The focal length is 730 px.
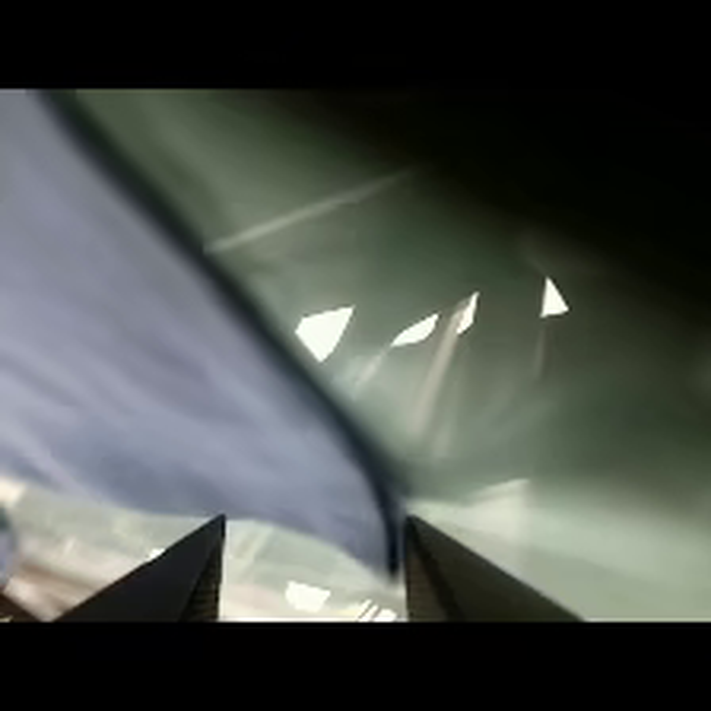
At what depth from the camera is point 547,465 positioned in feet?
0.507

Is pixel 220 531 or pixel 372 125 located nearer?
pixel 372 125

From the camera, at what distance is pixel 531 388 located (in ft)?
0.453

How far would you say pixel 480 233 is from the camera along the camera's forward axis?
116mm

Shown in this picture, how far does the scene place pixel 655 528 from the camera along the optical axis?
6.01 inches

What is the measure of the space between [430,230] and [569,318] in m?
0.027

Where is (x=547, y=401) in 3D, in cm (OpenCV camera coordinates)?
(4.6, 0.1, 13.9)

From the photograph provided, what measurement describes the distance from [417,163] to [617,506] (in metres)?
0.087

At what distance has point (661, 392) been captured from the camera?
12.3 centimetres

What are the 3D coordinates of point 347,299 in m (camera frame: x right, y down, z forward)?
(0.008, -0.019, 0.145)

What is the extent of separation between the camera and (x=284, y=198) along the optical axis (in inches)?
5.17

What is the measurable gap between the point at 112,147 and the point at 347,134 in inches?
2.16

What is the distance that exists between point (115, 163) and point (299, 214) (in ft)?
0.140

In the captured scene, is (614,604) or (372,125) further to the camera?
(614,604)

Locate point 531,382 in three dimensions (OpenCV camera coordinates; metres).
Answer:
(0.042, -0.002, 0.137)

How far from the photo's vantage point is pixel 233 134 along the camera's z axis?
125mm

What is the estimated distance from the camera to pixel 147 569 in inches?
6.04

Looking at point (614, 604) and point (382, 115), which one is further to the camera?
point (614, 604)

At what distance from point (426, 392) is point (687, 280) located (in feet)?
0.198

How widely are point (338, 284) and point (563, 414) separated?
5.0cm

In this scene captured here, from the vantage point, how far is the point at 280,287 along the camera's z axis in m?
0.152
